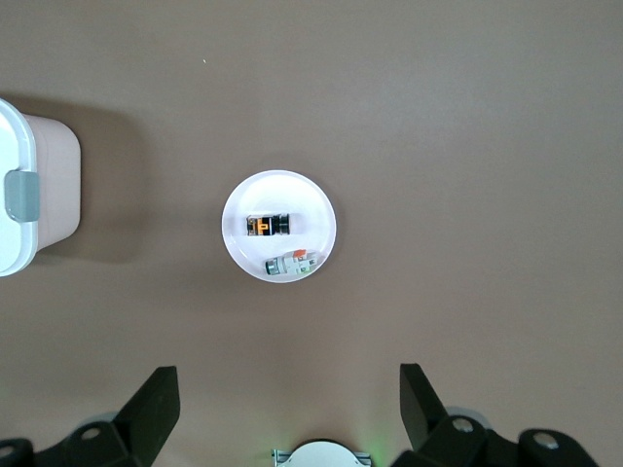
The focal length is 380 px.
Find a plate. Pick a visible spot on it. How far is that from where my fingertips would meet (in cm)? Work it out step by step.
Where the fingertips would meet: at (289, 372), depth: about 16.4 cm
Plate: at (274, 192), depth: about 60.3 cm
Forward = object depth - fingertip depth = 60.3 - 16.4 = 43.9 cm
Right of the fingertips: about -5.3 cm
Down from the fingertips: about -12.8 cm
Straight-line distance = sqrt(forward^2 + right^2 + down^2) = sqrt(43.9^2 + (-5.3)^2 + (-12.8)^2) = 46.0 cm
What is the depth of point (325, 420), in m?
0.698
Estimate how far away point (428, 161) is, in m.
0.586
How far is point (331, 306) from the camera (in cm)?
64.7
